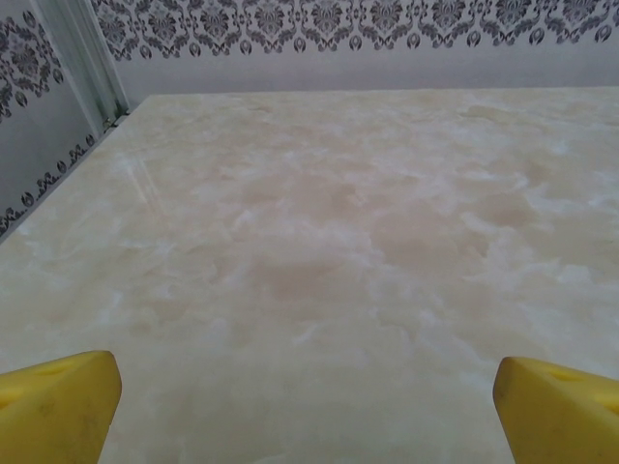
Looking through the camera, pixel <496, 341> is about 19cm away.
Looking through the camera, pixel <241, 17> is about 40cm away.
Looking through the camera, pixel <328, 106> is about 39cm away.
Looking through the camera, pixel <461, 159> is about 30cm away.
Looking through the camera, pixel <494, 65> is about 40cm away.
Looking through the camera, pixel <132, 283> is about 23cm away.
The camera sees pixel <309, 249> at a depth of 24cm.
